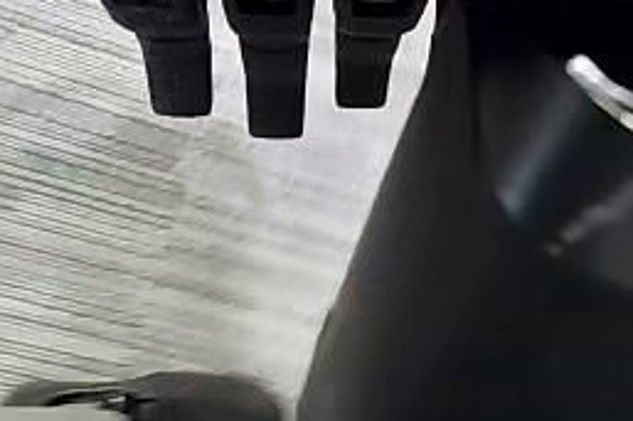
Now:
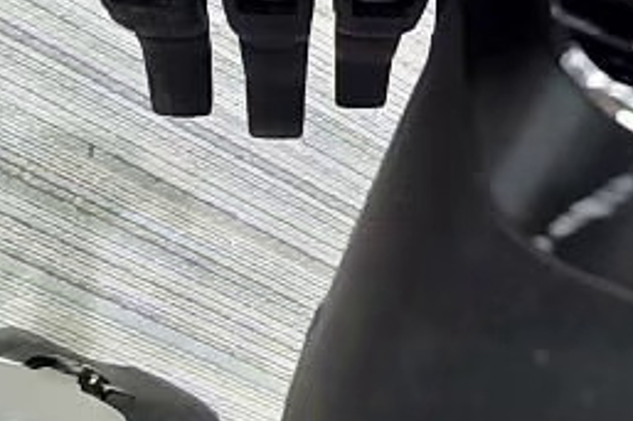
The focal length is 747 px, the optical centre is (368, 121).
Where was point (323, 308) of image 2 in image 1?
on the gripper
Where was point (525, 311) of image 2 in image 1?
on the gripper
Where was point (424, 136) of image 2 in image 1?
on the gripper
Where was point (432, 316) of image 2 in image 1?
on the gripper
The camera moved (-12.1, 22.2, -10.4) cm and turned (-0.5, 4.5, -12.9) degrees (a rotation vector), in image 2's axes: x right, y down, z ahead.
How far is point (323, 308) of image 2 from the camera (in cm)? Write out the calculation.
Match in image 1: it moves with the camera, so can't triangulate
Depth by eye ≈ 10.6 cm
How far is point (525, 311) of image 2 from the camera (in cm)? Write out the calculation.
Match in image 1: it moves with the camera, so can't triangulate
Depth by eye ≈ 7.8 cm
